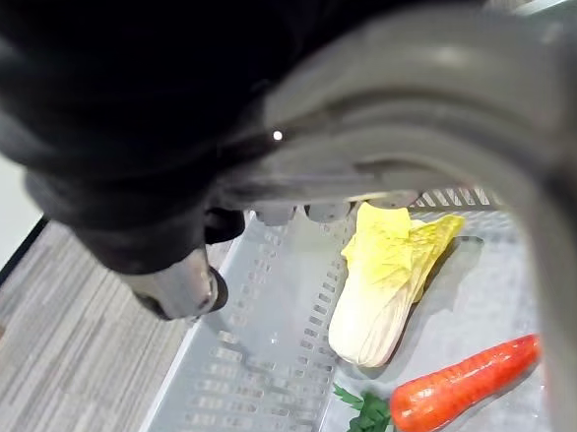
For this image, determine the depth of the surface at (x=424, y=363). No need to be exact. Around 261 millimetres
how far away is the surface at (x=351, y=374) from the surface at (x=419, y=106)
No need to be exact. Around 289 millimetres
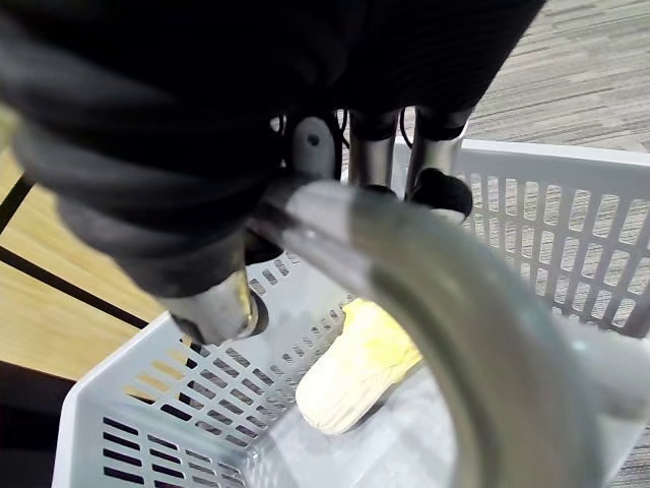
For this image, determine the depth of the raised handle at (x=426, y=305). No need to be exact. Around 68 millimetres
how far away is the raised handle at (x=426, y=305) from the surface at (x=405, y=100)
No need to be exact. Around 51 millimetres
